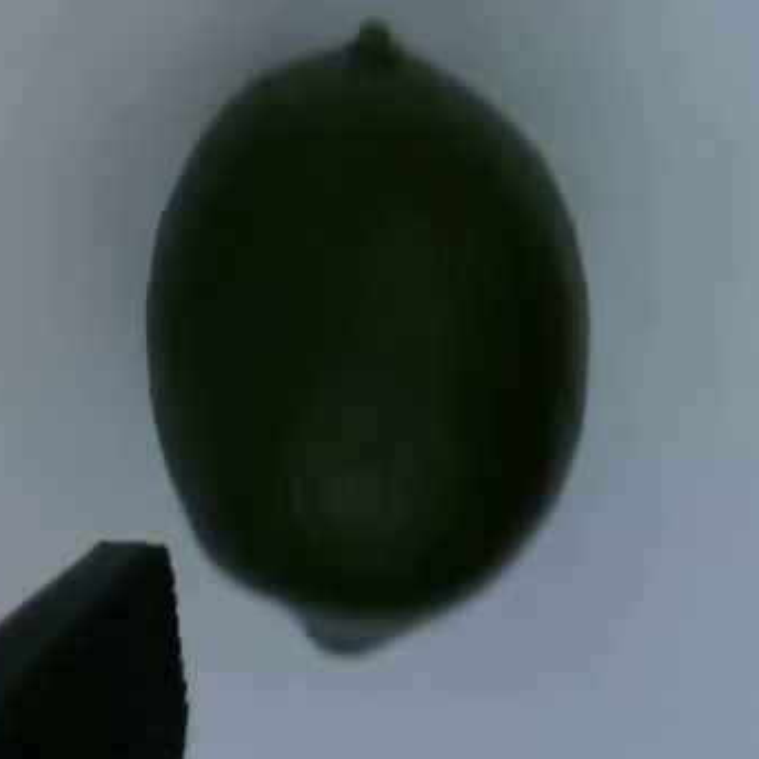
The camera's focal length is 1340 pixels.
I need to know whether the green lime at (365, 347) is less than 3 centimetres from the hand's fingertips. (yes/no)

no

